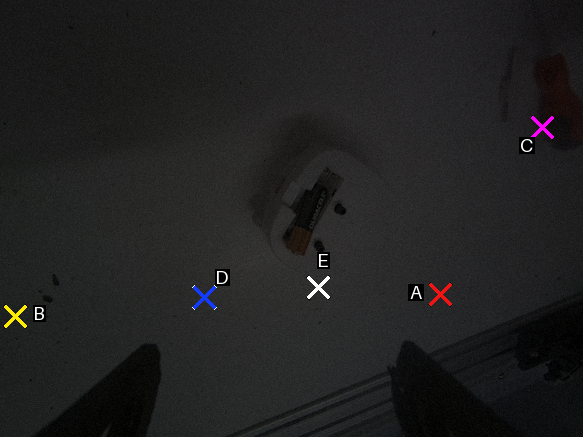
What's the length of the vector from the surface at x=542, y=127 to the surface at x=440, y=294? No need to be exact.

186 millimetres

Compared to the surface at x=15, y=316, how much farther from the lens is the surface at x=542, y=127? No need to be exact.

79 millimetres

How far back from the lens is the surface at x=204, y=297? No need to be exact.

213 millimetres

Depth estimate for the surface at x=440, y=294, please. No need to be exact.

289 millimetres

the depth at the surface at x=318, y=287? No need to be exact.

242 millimetres

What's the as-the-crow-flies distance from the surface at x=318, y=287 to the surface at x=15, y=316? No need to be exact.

247 millimetres

